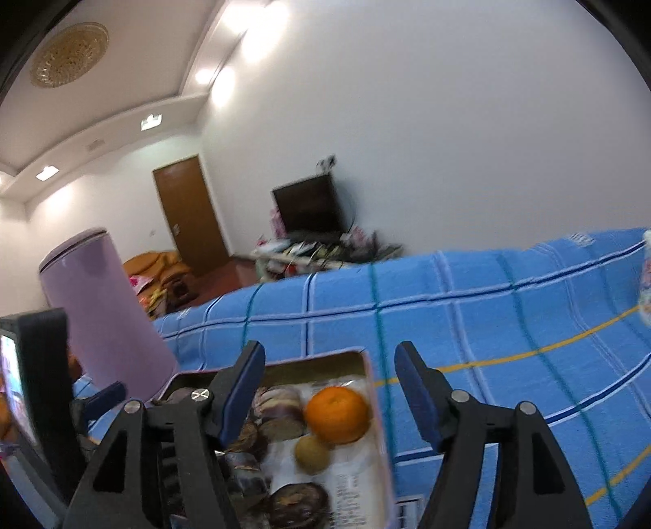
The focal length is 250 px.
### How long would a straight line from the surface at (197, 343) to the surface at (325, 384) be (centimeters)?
I'd say 20.2 cm.

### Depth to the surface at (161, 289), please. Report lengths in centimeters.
Roughly 253.3 cm.

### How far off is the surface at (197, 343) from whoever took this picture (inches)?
About 12.0 in.

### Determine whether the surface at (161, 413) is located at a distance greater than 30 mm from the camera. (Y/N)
Y

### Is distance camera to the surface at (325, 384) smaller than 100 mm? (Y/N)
N

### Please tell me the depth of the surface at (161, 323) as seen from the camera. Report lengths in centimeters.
Around 37.9 cm.

